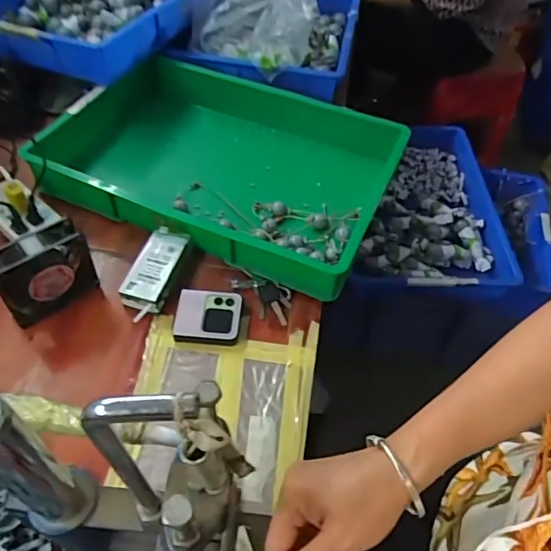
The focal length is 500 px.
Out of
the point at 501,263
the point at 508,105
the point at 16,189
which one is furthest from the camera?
the point at 508,105

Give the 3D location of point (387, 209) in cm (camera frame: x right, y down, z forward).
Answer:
(28.3, -16.7, 127.0)

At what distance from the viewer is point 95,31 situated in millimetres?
1077

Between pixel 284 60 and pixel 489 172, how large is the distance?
0.762 meters

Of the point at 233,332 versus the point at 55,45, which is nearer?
the point at 233,332

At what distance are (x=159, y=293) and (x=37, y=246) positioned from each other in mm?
168

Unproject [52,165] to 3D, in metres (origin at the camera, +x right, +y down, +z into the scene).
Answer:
(-0.360, -0.177, 0.810)

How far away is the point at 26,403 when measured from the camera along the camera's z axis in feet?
1.323

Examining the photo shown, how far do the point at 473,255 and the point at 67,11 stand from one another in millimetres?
1095

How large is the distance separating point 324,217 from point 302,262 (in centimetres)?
14.6

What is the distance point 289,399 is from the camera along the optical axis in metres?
0.644

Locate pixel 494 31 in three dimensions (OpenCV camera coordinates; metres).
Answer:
(0.738, -0.821, 1.694)

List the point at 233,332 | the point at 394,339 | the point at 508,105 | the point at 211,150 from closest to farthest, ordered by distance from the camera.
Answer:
the point at 233,332 → the point at 211,150 → the point at 394,339 → the point at 508,105

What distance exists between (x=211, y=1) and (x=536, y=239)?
40.15 inches

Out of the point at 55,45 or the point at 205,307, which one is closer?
the point at 205,307

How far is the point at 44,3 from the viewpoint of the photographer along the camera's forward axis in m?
1.159

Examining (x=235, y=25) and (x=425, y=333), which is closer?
(x=235, y=25)

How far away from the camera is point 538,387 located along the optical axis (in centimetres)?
35.3

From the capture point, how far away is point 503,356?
1.209ft

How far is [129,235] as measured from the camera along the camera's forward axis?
850 millimetres

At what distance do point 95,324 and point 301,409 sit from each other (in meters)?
0.323

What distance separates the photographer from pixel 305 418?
635 mm

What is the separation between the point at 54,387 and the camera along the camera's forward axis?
67.7cm
